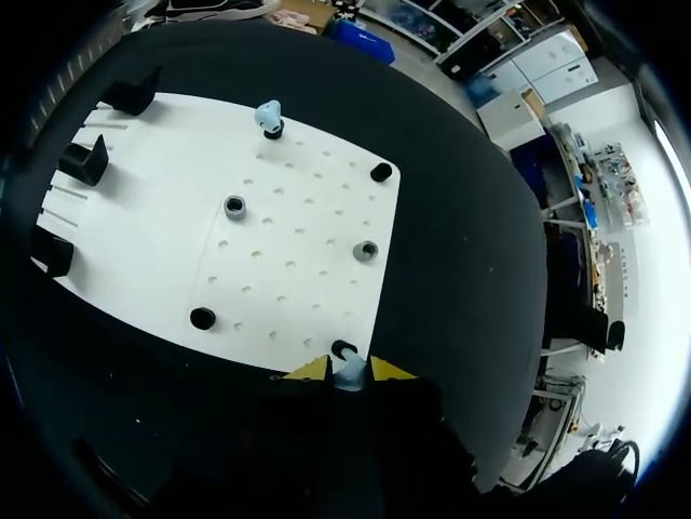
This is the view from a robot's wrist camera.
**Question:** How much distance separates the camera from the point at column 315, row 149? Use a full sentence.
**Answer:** The point at column 315, row 149 lies at roughly 13.8cm from the camera.

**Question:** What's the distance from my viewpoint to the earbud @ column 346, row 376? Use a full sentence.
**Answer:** In this image, the depth of the earbud @ column 346, row 376 is roughly 9.0cm.

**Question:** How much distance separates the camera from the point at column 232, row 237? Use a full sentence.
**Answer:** From the viewpoint of this photo, the point at column 232, row 237 is 11.2cm away.

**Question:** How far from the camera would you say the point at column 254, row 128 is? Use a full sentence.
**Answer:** Along the camera's viewing axis, the point at column 254, row 128 is 12.1cm out.

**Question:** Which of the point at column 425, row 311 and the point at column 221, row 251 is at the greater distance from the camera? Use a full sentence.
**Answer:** Of the point at column 425, row 311 and the point at column 221, row 251, the one farther from the camera is the point at column 425, row 311.

